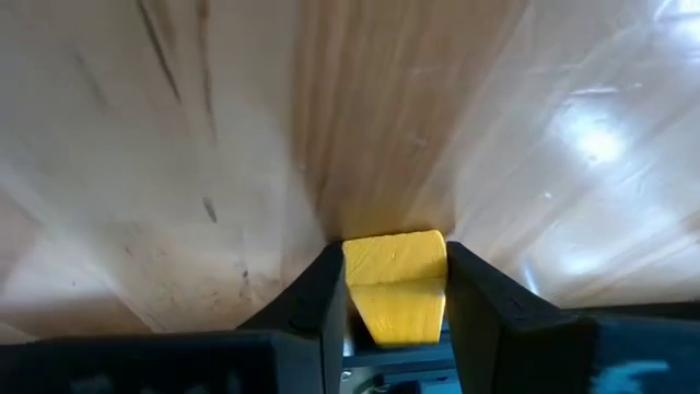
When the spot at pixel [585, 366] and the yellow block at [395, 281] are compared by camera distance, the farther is the yellow block at [395, 281].
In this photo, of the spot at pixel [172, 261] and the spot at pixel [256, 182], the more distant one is the spot at pixel [172, 261].
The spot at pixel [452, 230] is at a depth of 10 cm.
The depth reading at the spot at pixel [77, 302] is 11 cm.
